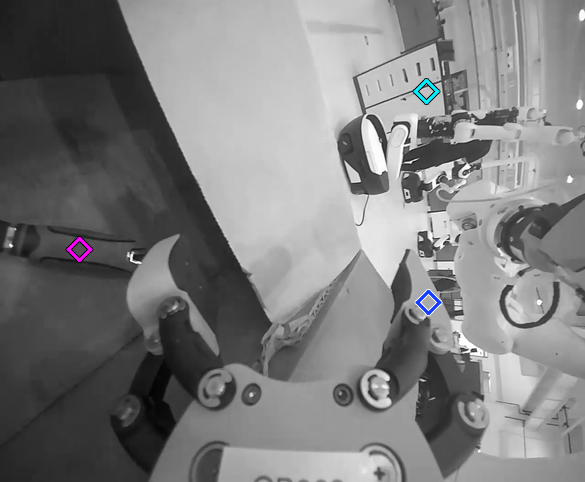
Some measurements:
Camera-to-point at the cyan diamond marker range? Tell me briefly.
217.5 cm.
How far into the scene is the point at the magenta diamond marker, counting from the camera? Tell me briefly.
I'd estimate 14.7 cm.
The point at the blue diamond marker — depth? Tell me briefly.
Its depth is about 8.9 cm.
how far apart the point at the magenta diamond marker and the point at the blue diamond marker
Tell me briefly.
About 22.0 cm.
